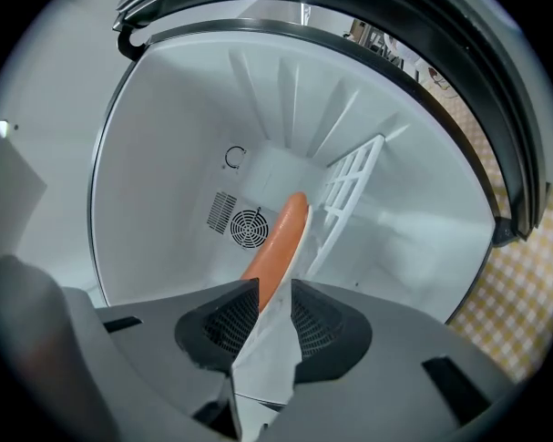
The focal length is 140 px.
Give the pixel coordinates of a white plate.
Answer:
[267, 357]

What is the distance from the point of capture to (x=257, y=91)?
0.320 feet

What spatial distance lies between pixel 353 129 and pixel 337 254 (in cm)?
24.3

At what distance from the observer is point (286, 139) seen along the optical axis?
0.190 meters

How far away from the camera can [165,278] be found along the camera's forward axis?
244 millimetres

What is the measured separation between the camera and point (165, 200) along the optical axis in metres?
0.189

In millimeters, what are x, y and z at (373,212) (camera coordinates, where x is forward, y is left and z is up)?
(252, -199, 15)

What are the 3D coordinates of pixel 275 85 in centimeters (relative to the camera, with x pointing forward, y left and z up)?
(8.2, 0.0, 10.9)

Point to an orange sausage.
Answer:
(279, 242)

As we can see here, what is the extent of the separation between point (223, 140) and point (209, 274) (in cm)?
31.2

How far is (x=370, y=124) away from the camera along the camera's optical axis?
79 mm

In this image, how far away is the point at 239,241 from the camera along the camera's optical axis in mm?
287

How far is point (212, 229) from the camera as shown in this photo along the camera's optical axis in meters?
0.293

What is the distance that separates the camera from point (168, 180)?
6.95 inches

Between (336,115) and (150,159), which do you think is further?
(150,159)

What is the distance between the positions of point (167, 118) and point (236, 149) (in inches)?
5.78

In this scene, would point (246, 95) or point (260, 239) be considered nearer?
point (246, 95)

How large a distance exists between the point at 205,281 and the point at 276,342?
0.702ft

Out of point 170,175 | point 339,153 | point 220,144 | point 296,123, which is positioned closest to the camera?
point 296,123
